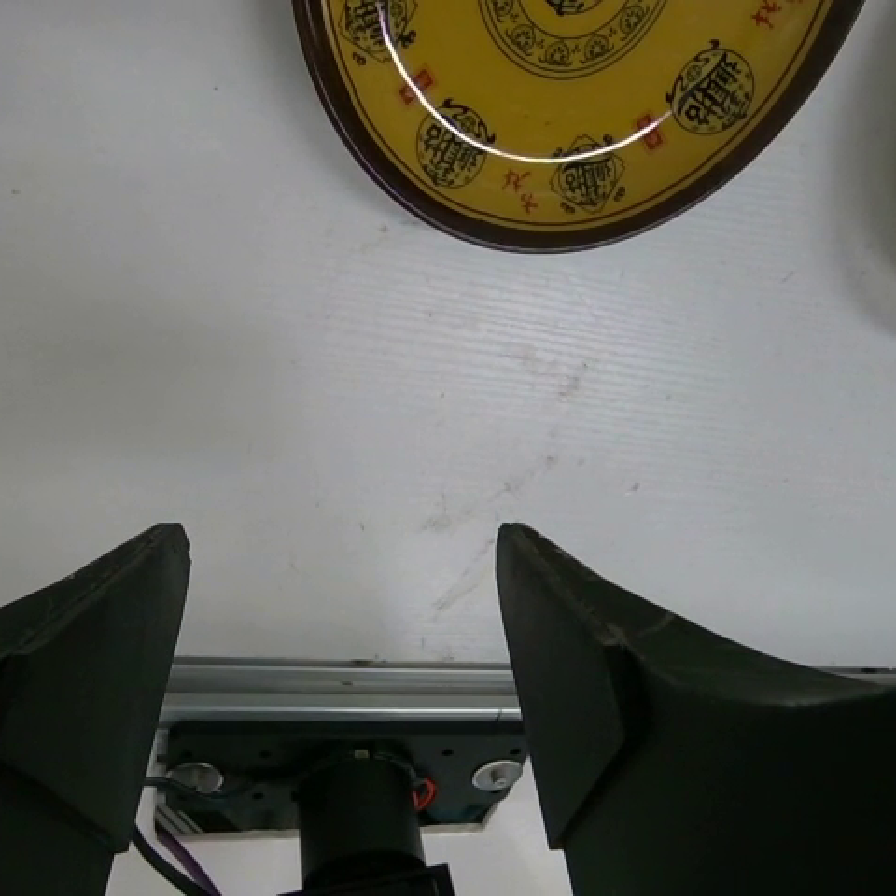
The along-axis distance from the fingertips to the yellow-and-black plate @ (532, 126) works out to 12.4 centimetres.
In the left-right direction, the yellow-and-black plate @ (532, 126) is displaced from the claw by 5.4 centimetres right.
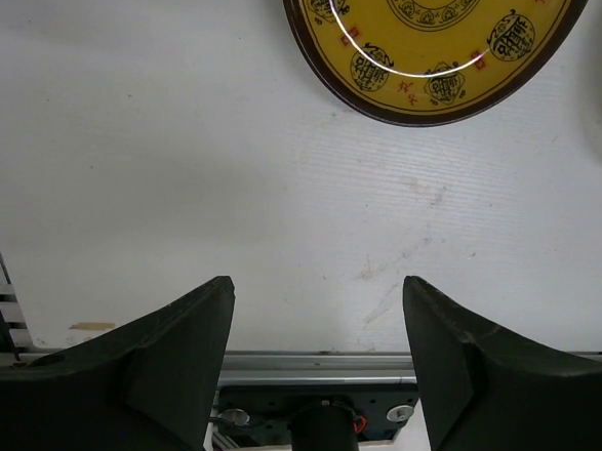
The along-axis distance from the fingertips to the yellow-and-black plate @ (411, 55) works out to 12.5 centimetres.
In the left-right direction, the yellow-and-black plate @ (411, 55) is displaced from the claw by 4.9 centimetres right.
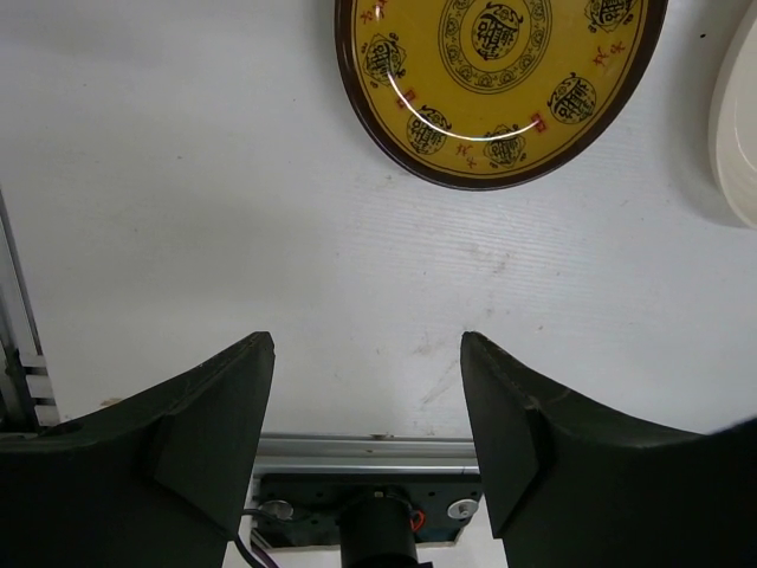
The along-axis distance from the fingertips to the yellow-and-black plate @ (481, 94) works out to 13.9 centimetres.
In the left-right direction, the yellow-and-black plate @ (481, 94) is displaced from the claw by 5.6 centimetres right.
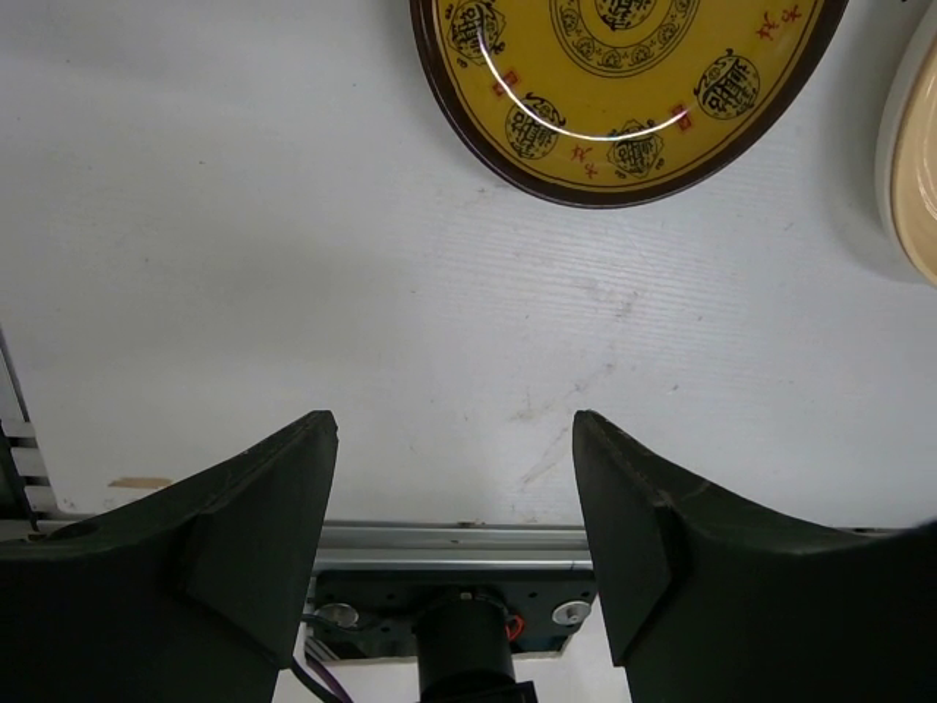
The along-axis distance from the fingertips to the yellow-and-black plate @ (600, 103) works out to 13.0 centimetres.
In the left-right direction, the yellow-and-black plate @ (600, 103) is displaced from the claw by 5.5 centimetres right.
